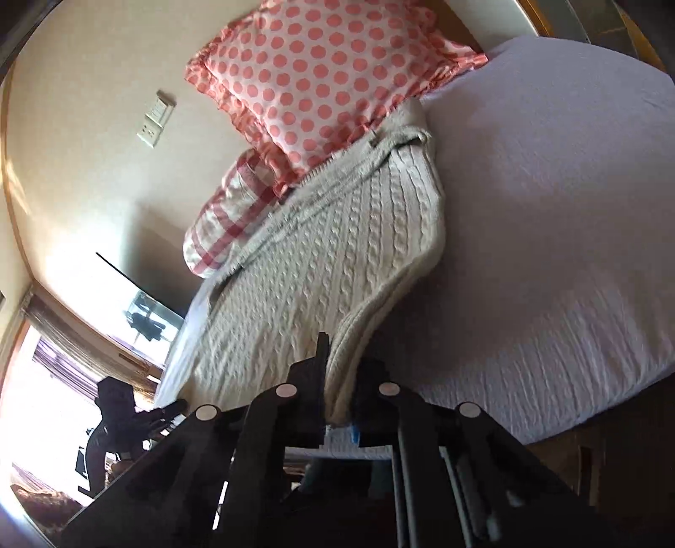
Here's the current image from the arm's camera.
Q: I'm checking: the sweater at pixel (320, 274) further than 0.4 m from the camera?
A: No.
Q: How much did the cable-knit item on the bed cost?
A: I can't tell its price from the photo.
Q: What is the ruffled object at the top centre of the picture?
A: A polka-dot pillow
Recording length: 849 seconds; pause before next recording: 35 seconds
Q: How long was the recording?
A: 849 seconds
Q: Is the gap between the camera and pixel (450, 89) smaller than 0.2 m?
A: No.
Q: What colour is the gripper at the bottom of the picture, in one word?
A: Black
